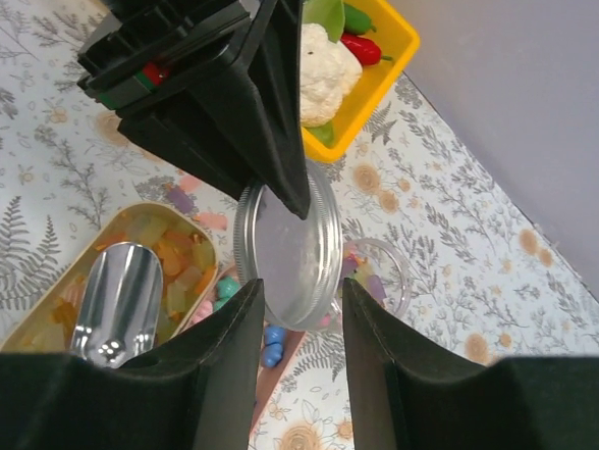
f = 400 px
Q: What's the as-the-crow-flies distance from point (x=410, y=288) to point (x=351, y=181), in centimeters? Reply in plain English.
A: The actual distance between point (x=410, y=288) and point (x=351, y=181) is close to 15.0 centimeters.
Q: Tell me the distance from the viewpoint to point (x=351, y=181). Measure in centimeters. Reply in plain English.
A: Point (x=351, y=181) is at a depth of 49.7 centimeters.
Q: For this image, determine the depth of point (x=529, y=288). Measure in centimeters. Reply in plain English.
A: From the lens, point (x=529, y=288) is about 57.3 centimeters away.
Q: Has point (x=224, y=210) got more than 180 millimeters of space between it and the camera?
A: Yep
